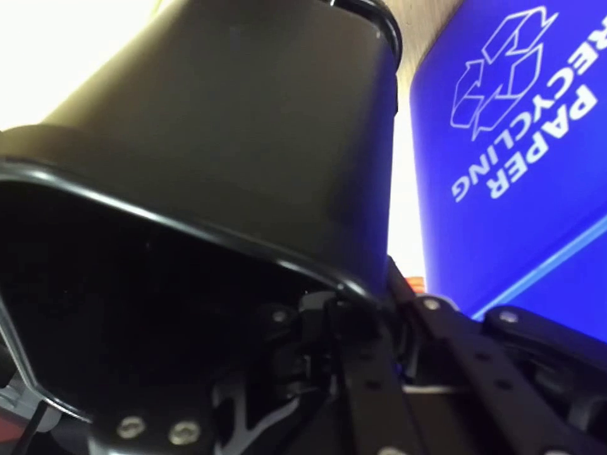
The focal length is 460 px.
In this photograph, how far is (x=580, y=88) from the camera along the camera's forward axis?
0.795 ft

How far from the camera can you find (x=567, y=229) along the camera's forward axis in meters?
0.215

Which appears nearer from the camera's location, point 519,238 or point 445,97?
point 519,238

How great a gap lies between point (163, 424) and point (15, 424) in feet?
7.196

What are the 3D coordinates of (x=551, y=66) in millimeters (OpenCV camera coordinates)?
(140, -91, 270)

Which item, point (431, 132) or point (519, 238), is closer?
point (519, 238)

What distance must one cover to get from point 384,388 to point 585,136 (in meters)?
0.195

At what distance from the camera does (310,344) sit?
12.2 cm

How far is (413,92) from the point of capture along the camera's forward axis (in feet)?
1.515

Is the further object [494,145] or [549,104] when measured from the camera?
[494,145]

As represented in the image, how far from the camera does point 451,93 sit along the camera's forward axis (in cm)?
37.6

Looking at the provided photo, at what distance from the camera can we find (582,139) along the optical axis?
0.227 metres

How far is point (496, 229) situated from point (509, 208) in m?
0.014

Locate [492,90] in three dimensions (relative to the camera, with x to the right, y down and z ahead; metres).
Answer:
(0.127, -0.092, 0.320)

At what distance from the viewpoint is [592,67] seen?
0.240m

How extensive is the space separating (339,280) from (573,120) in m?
0.191

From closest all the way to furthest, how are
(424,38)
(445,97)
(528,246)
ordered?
(528,246), (445,97), (424,38)

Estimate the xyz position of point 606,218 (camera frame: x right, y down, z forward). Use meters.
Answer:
(0.125, -0.003, 0.198)

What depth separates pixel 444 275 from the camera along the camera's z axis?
0.295 metres

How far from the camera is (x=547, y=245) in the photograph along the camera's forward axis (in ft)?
0.730

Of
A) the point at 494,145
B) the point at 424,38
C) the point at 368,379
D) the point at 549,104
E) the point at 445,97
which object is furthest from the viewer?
the point at 424,38

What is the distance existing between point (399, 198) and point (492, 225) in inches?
12.96

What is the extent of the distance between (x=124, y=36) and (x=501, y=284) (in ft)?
1.357
